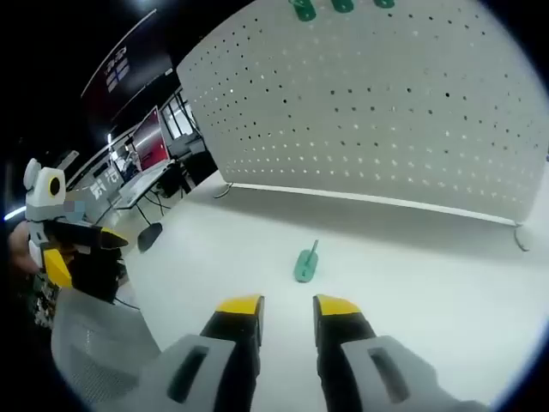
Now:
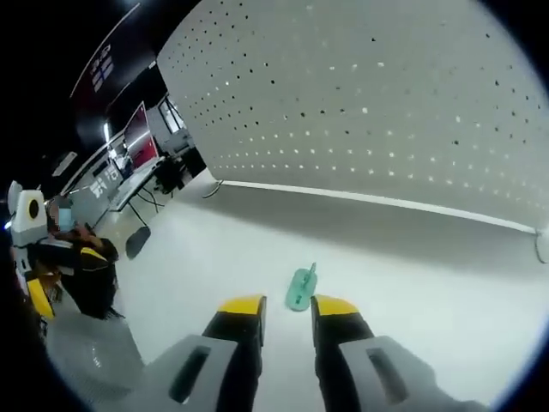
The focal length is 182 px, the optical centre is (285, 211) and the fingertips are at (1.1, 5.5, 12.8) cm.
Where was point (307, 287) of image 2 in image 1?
[310, 262]
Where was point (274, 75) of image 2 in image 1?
[287, 92]
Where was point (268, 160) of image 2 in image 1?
[277, 166]
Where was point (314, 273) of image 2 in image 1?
[315, 251]
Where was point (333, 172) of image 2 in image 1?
[335, 177]
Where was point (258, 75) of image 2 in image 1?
[272, 93]
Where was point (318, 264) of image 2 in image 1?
[319, 244]
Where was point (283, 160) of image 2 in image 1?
[290, 165]
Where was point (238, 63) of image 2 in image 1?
[256, 79]
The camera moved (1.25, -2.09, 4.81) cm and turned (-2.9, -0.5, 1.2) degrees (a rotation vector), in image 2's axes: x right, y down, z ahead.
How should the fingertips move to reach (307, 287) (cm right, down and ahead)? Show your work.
In image 1: (310, 262)
Lens distortion: too large to triangulate
Estimated depth ≈ 16.8 cm
Right of the camera ≈ 2.1 cm
Down from the camera ≈ 7.5 cm
From the fingertips = (right, down, depth) - fingertips = (2.1, 7.5, 16.8) - (1.1, 5.5, 12.8) = (1.0, 2.0, 4.0) cm
Between the fingers? no
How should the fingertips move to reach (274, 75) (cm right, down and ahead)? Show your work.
In image 1: (287, 92)
Lens distortion: too large to triangulate
Estimated depth ≈ 17.3 cm
Right of the camera ≈ -1.4 cm
Down from the camera ≈ -16.1 cm
From the fingertips = (right, down, depth) - fingertips = (-1.4, -16.1, 17.3) - (1.1, 5.5, 12.8) = (-2.5, -21.6, 4.5) cm
Between the fingers? no
